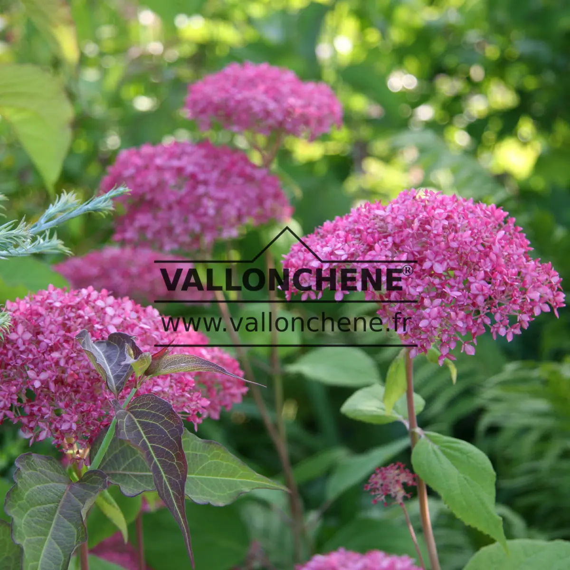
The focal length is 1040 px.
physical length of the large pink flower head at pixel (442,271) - 14.4 centimeters
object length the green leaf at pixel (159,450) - 8.6 centimeters
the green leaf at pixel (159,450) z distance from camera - 50.6 centimeters
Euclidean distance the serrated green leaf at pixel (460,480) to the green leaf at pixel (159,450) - 17.0 centimeters
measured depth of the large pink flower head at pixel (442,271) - 54.3 centimeters
